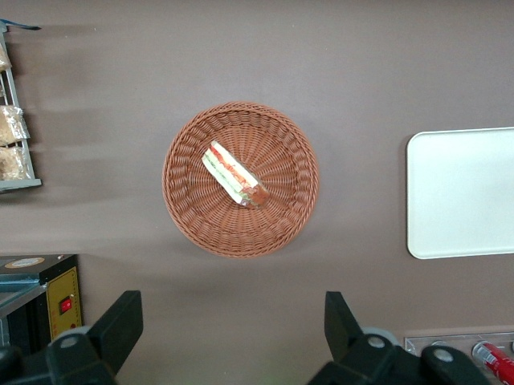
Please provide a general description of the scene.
A round woven basket holding a wrapped food item rests on a plain grey surface, with a pale rectangular tray to its right. A rack with packaged items and a black and yellow appliance with a red switch are partly visible on the left. Two dark gripper fingers extend into the view from the bottom edge, and a red cylindrical item lies in the lower right corner.
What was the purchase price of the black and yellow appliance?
The photo cannot show that.
Project the fingertip-to-sandwich at (233, 175) vector onto the approach axis: how long is it, in metres?
0.382
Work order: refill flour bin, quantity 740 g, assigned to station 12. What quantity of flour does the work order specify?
The work order specifies 740 g of flour.
how much do we translate the arm in the plane at right angles to the fingers to target the sandwich at (233, 175)
Give it in metres. Count right and down as positive.
[-0.030, -0.026]
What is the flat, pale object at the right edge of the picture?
A rectangular tray.
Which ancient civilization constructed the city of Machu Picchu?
The Inca civilization.
